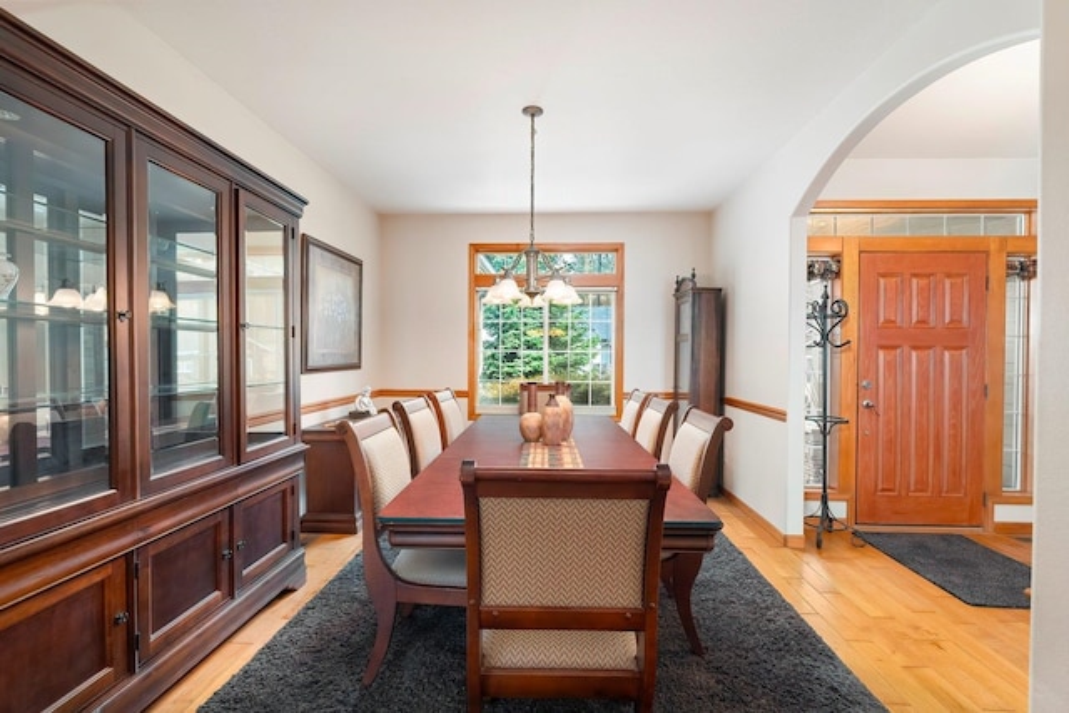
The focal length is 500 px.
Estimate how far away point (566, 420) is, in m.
2.55
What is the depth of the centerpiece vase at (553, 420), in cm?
251.2
